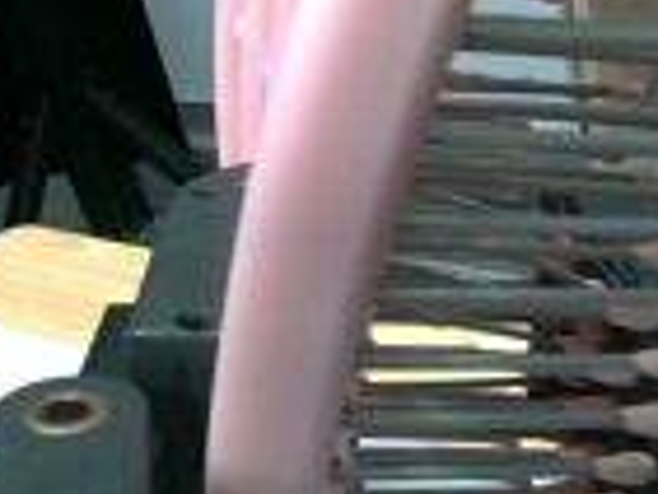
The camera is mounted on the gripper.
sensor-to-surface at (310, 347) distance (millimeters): 63
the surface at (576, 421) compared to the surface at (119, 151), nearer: surface at (576, 421)
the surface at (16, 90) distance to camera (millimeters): 1666
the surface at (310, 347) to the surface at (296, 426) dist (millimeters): 6
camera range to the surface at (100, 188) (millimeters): 1683
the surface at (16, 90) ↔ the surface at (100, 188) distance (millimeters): 214
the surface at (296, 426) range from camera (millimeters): 66
